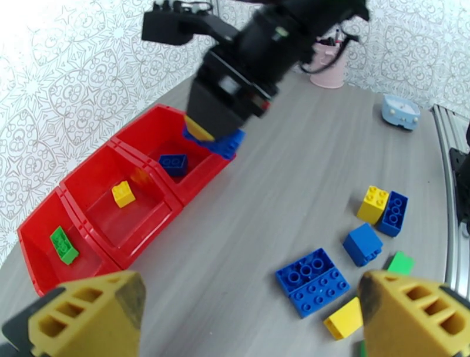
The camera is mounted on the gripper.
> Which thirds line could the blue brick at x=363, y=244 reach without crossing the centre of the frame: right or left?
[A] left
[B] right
B
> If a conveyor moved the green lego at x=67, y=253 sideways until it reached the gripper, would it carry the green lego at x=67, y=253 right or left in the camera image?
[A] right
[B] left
A
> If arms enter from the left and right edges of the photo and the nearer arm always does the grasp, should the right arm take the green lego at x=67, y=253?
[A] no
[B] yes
A
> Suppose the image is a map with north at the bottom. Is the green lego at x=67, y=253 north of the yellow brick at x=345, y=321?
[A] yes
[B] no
B
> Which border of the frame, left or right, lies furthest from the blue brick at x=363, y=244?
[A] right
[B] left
B
